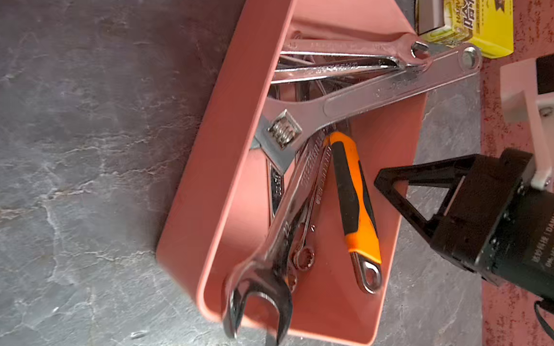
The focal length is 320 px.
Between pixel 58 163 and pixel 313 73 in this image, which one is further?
pixel 313 73

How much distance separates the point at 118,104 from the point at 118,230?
2.89 inches

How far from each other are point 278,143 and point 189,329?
143mm

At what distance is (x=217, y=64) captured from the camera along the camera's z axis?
0.827 ft

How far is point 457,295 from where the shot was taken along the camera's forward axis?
54.0 centimetres

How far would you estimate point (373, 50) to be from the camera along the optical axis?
0.264 metres

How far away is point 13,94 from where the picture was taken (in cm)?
17.3

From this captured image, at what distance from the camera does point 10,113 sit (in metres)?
0.171

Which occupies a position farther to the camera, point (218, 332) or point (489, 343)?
point (489, 343)

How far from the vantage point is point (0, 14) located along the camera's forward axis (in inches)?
6.74

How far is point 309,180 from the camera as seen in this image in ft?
0.842

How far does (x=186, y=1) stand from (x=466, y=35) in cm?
39.6

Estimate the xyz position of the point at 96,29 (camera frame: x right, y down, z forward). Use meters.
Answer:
(-0.108, -0.079, 0.200)

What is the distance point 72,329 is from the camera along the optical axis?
0.600 feet

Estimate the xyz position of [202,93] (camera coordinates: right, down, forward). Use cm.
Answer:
(-5.5, -5.4, 24.3)

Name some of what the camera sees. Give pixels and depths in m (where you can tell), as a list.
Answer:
- large silver adjustable wrench [367, 97]: 0.265 m
- open-end wrench [268, 272]
- orange-handled wrench [355, 212]: 0.248 m

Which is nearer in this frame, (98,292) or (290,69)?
(98,292)

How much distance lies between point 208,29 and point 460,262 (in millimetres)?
227
